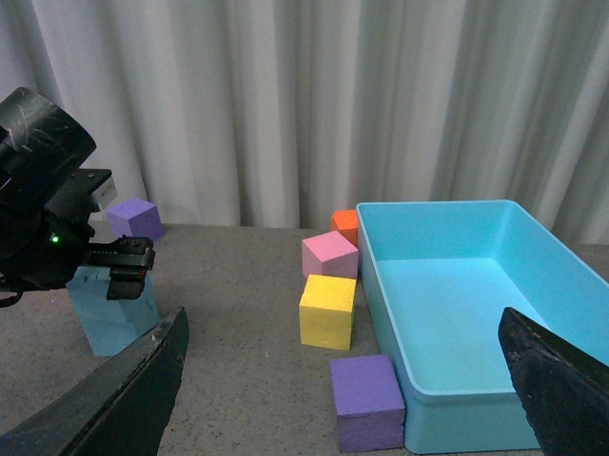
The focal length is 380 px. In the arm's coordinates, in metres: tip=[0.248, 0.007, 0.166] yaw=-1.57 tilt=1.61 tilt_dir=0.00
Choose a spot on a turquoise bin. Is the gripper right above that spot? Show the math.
Turquoise bin: pixel (457, 314)
Where the gripper would land: below the image
Gap right in the image ≈ 0.183 m
Gap up in the image ≈ 0.310 m
Image right, in the arm's axes = (cos(yaw), sin(yaw)) = (cos(-1.57), sin(-1.57)) = (0.001, -1.000)
Image up, in the arm's axes = (-sin(yaw), cos(yaw)) = (1.000, 0.001)
Move = gap right * image right + gap up * image up = 0.183 * (0.001, -1.000) + 0.310 * (1.000, 0.001) = (0.310, -0.183) m
Goal = tip + move = (0.248, 0.007) + (0.310, -0.183) = (0.558, -0.176) m
Distance to move = sqrt(0.310^2 + (-0.183)^2) = 0.360 m
Lined up (within 0.02 m)? 0.360 >= 0.02, so no
